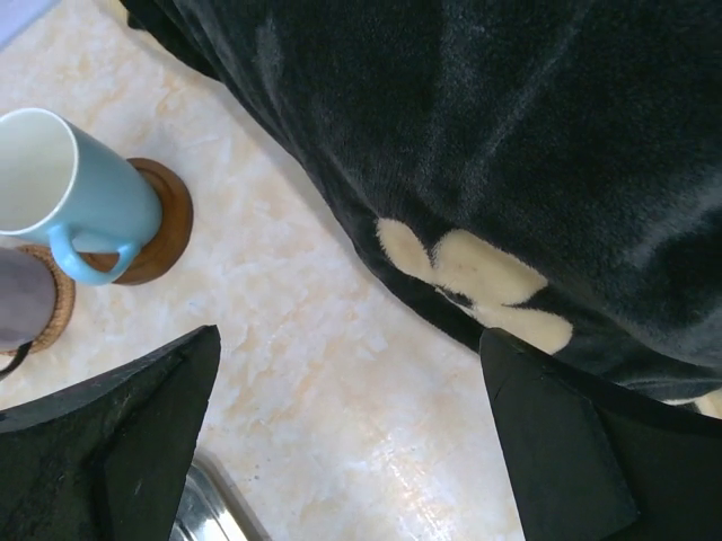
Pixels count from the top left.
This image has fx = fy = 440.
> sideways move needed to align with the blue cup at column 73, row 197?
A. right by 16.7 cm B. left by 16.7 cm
B
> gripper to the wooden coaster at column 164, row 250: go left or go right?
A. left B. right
A
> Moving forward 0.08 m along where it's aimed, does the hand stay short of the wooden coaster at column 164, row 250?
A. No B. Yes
B
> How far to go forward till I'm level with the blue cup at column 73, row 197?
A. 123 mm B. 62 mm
A
